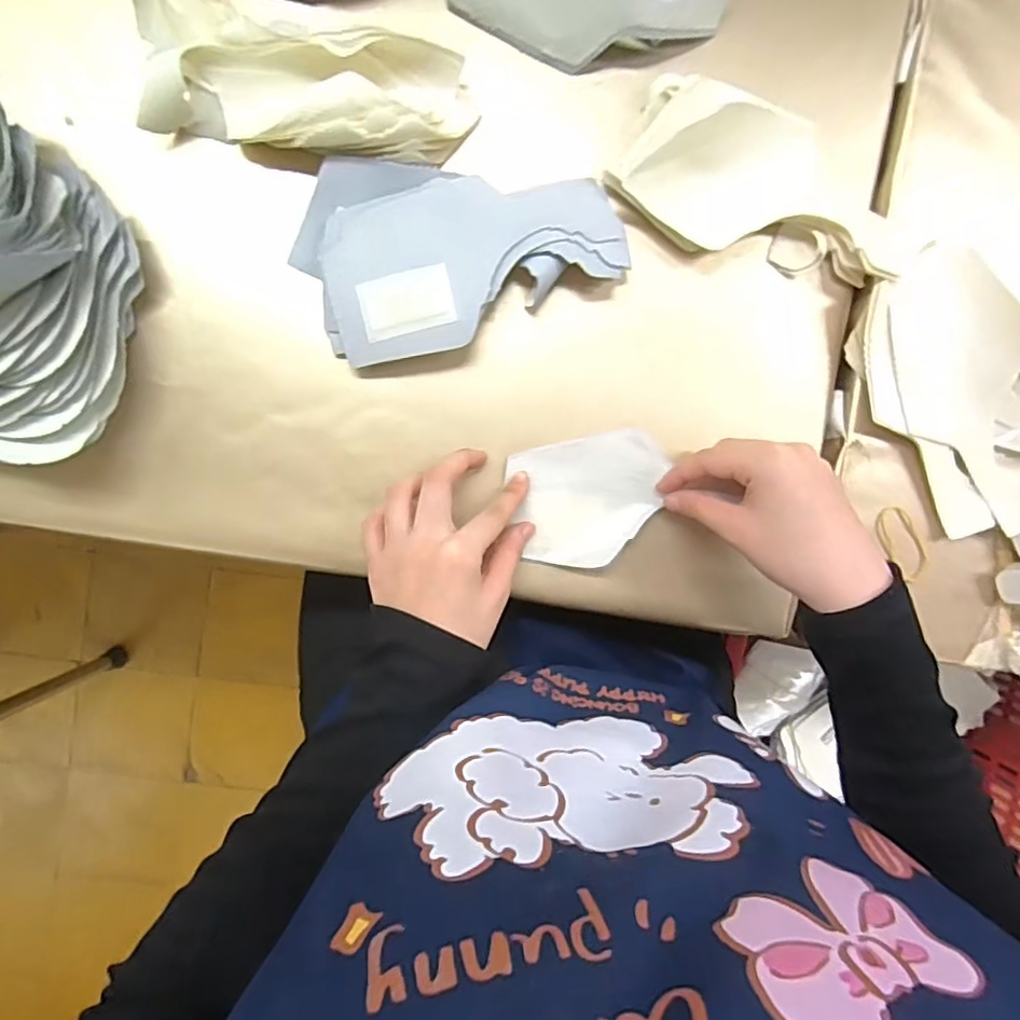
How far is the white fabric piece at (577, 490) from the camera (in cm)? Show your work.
Opposite edges: (504, 469), (669, 469)
True size: about 10.9 cm
Apparent size = 669 - 504 = 165 px
Focal length: about 630 px
Depth = focal length * true size / apparent size = 630 * 10.9 / 165 = 41.6 cm
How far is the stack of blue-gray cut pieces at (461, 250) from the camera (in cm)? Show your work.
Opposite edges: (290, 265), (610, 202)
True size: about 20.1 cm
Apparent size = sqrt((610 - 290)^2 + (265 - 202)^2) = 326 px
Depth = focal length * true size / apparent size = 630 * 20.1 / 326 = 38.8 cm
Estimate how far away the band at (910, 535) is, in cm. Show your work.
Opposite edges: (884, 508), (919, 577)
True size: about 5.4 cm
Apparent size = sqrt((919 - 884)^2 + (577 - 508)^2) = 77 px
Depth = focal length * true size / apparent size = 630 * 5.4 / 77 = 44.2 cm
